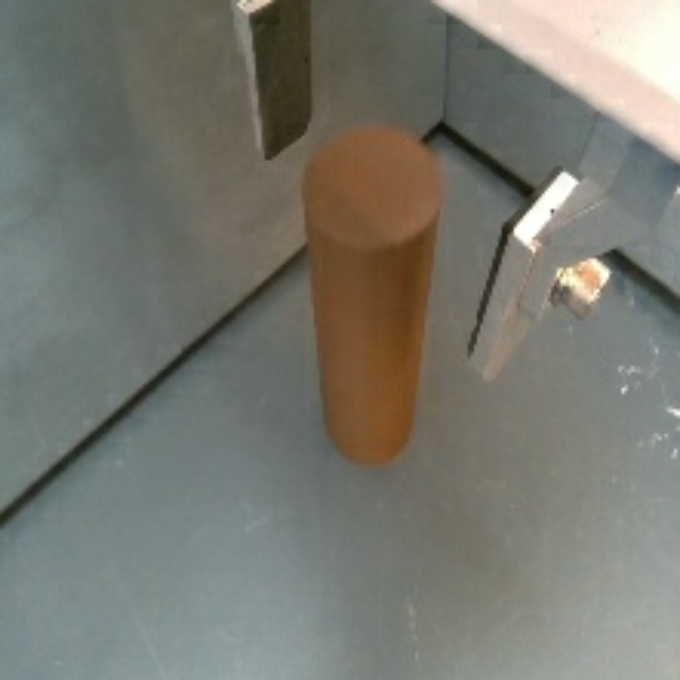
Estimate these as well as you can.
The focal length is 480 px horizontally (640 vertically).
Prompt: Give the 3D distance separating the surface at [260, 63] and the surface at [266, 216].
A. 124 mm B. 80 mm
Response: A. 124 mm

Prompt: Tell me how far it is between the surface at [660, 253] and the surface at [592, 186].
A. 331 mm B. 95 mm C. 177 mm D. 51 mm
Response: C. 177 mm

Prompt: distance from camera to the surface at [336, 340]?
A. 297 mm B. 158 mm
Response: B. 158 mm

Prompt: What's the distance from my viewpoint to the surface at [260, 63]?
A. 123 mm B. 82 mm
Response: A. 123 mm

